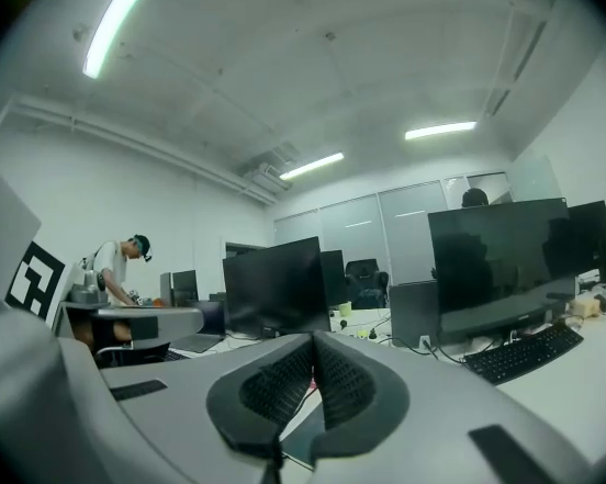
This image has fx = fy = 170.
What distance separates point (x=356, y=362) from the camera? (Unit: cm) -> 6.1cm
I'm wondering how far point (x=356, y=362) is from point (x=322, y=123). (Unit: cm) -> 371.5cm
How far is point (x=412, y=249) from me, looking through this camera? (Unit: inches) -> 109.0in
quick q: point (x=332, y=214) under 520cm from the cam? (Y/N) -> Y
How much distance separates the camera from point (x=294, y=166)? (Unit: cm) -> 364.2cm
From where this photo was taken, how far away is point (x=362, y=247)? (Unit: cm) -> 321.9cm
